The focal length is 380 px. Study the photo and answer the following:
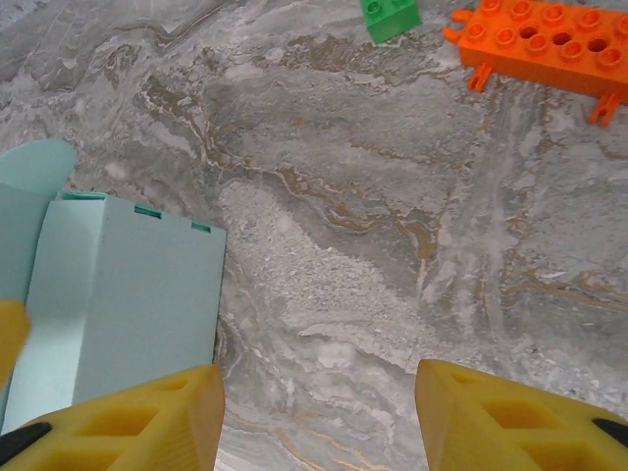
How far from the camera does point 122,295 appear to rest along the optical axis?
0.203 m

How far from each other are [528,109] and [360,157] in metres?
0.097

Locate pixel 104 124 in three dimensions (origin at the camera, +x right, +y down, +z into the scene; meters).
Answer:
(-0.212, -0.113, 0.382)

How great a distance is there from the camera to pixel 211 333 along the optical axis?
26.9cm

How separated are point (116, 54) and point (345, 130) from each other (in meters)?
0.292

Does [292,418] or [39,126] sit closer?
[292,418]

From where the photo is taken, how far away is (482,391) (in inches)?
2.89

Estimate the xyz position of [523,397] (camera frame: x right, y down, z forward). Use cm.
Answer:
(3.9, 3.0, 7.1)

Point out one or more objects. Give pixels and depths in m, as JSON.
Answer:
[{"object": "orange brick", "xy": [539, 44], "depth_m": 0.191}]

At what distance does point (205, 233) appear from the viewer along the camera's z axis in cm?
26.3

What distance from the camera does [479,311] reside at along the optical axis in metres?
0.199

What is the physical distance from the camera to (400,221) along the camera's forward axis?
0.744ft

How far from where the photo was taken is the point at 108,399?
0.239 feet

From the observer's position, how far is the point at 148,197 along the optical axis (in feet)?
1.089

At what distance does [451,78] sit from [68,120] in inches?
15.70

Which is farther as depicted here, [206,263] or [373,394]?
[206,263]

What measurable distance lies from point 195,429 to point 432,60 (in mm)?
238

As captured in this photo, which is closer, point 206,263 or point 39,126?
point 206,263
